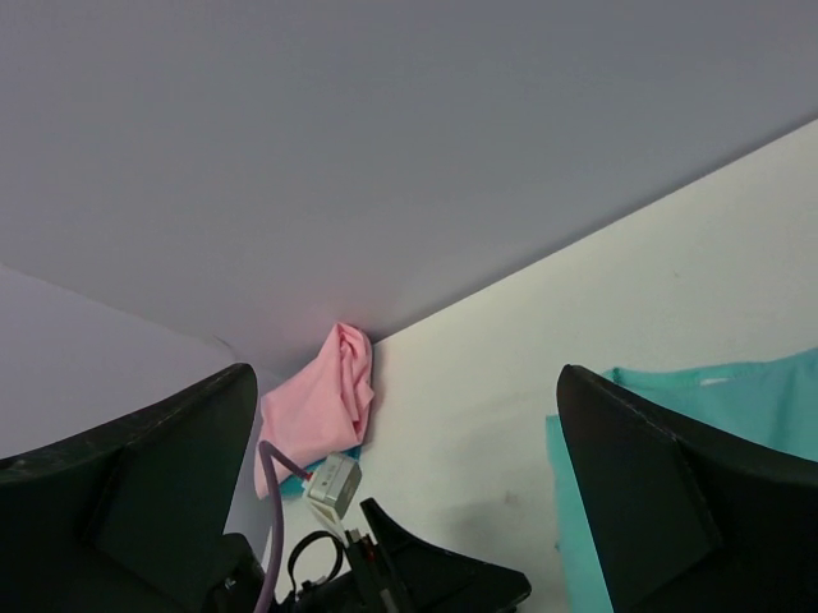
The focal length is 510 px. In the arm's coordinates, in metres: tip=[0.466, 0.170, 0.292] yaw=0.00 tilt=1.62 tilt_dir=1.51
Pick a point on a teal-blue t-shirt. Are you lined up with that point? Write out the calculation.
Teal-blue t-shirt: at (759, 401)
Going straight down, the gripper lands at: (795, 567)
Offset right in the image: about 0.033 m (measured in the arm's xy plane; from this camera angle, the point appears left of the landing spot)
Offset up in the image: about 0.079 m
Image right, in the arm's axes = (cos(yaw), sin(yaw)) = (cos(0.00), sin(0.00)) = (1.000, 0.000)
Image up, in the arm's axes = (-sin(yaw), cos(yaw)) = (0.000, 1.000)
Move = offset right * image right + offset up * image up = 0.033 * (1.000, 0.000) + 0.079 * (0.000, 1.000) = (0.033, 0.079) m
New position = tip + move = (0.466, 0.170) + (0.033, 0.079) = (0.499, 0.249) m
Distance to move = sqrt(0.033^2 + 0.079^2) = 0.086 m
Lined up (within 0.02 m)? 0.086 >= 0.02, so no
